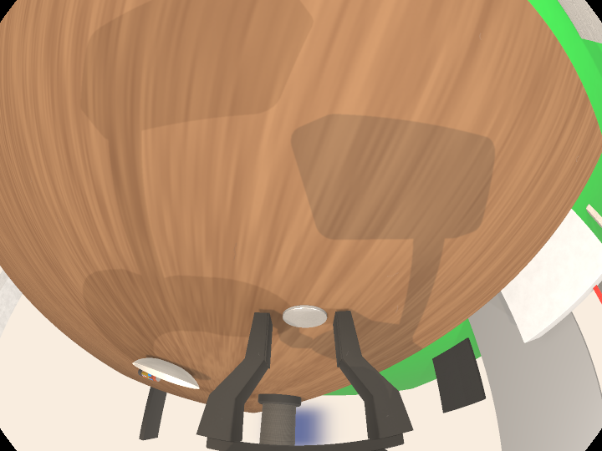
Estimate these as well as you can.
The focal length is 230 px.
Query: I'd like to know how much farther the battery located at column 148, row 376 is than the coin located at column 304, row 316 from where the camera is.
(A) 26.2 centimetres
(B) 40.6 centimetres
Result: A
Query: What's the z-distance of the point at column 77, row 169 from the camera?
(A) 13.1 centimetres
(B) 6.4 centimetres
(C) 3.1 centimetres
Result: B
Query: closest to cam between the point at column 245, row 143 and the bowl located at column 168, row 370?
(A) the point at column 245, row 143
(B) the bowl located at column 168, row 370
Result: A
Query: How far is the battery located at column 148, row 376 located from the coin located at column 304, row 316?
(A) 96.9 centimetres
(B) 33.0 centimetres
(C) 56.5 centimetres
Result: C
Query: Which is closer: the point at column 519, row 205, the point at column 148, row 325?
(A) the point at column 519, row 205
(B) the point at column 148, row 325
Result: A
Query: the depth at the point at column 218, row 365?
(A) 14.9 centimetres
(B) 22.2 centimetres
Result: B
